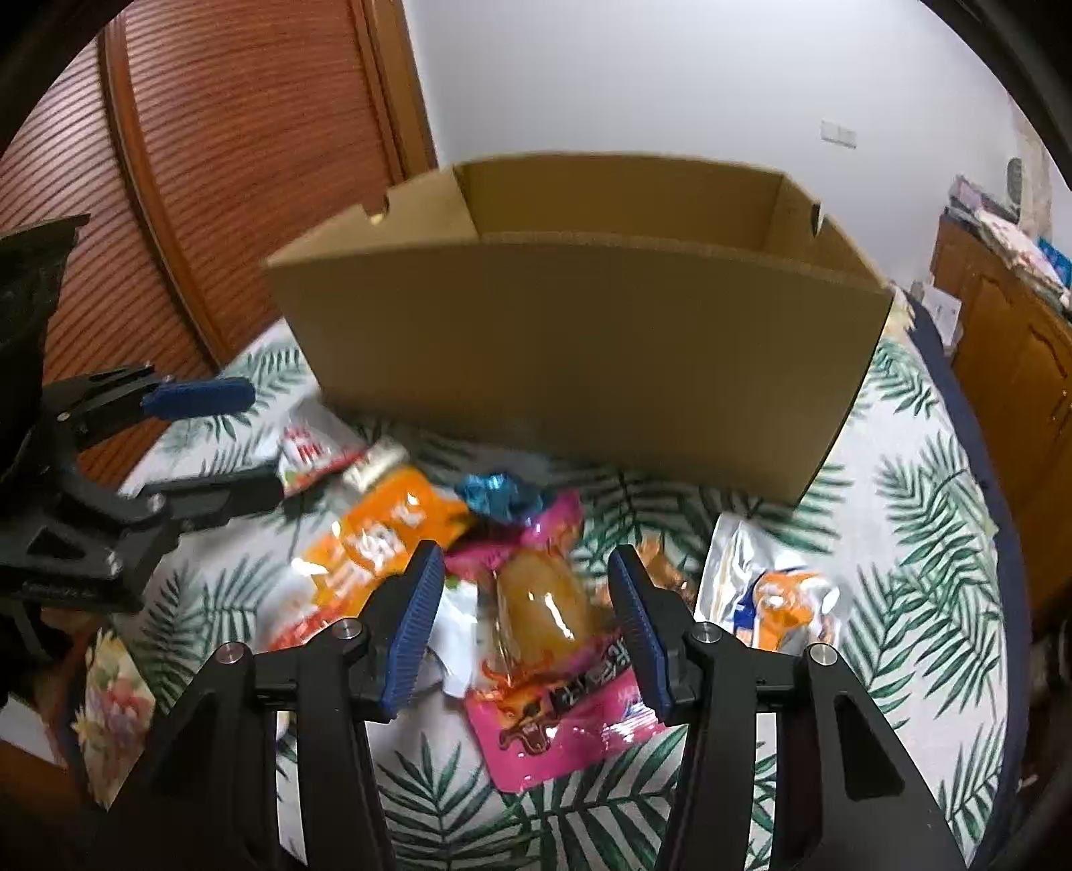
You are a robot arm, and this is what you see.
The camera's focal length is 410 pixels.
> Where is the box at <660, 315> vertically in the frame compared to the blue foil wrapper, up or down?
up
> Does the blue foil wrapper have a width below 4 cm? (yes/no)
yes
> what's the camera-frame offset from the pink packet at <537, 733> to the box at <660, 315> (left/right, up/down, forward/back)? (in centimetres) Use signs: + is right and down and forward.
[+4.3, -15.2, +0.8]
